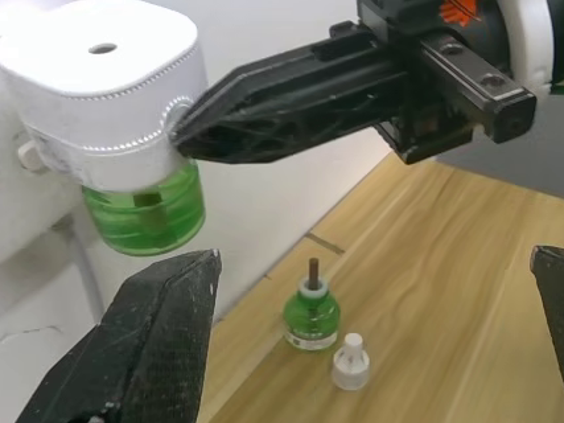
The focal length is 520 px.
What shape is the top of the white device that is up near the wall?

It is roughly a square with rounded corners.

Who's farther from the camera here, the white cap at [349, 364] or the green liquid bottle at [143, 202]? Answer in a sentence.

The white cap is further.

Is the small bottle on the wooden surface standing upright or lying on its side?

It is standing upright.

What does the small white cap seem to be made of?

It seems to be made of plastic.

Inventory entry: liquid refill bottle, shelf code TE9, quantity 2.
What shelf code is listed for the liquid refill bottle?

The shelf code listed is TE9.

